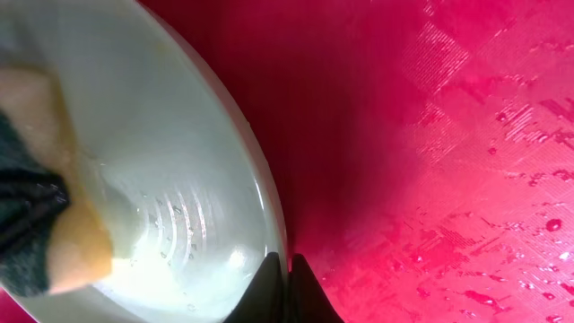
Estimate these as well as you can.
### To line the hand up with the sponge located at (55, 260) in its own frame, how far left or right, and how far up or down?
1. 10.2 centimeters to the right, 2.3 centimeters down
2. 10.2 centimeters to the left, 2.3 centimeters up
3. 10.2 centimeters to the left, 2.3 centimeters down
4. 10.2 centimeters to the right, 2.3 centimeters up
3

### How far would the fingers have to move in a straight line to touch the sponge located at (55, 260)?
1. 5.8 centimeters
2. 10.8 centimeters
2

